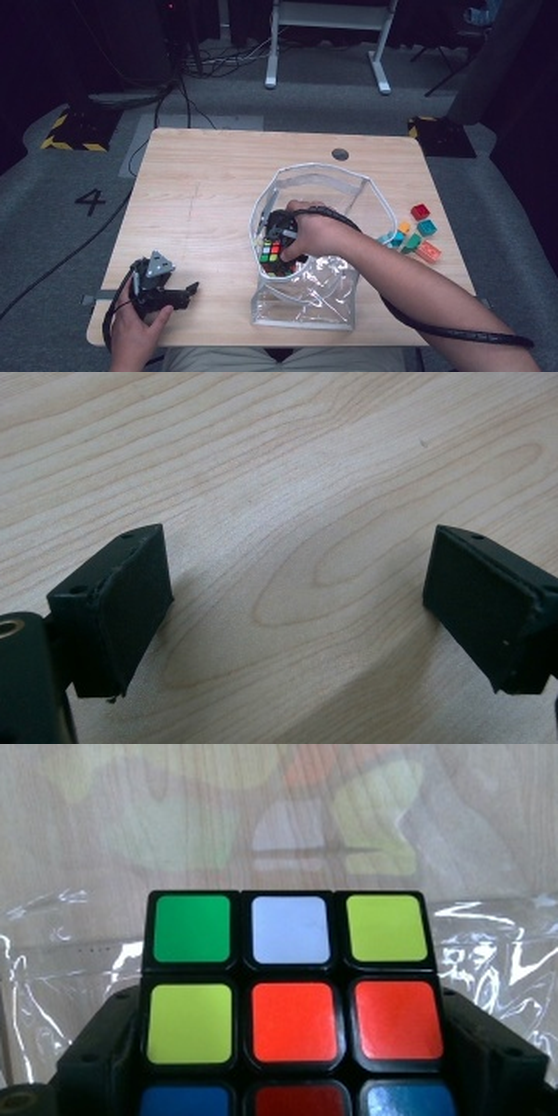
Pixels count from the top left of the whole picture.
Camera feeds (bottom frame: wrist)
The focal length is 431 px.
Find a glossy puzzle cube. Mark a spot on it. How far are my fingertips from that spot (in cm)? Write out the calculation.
Where the fingertips would meet: pixel (278, 1014), depth ≈ 11.2 cm
Glossy puzzle cube: pixel (292, 1042), depth ≈ 7.3 cm
Forward = object depth - fingertip depth = 7.3 - 11.2 = -3.9 cm
Right of the fingertips ≈ -0.1 cm
Down from the fingertips ≈ 0.2 cm
Distance = √(forward² + right² + down²) = √((-3.9)² + (-0.1)² + 0.2²) = 3.9 cm
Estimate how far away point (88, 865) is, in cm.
16.6
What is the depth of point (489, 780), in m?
0.155
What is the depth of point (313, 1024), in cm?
7.5
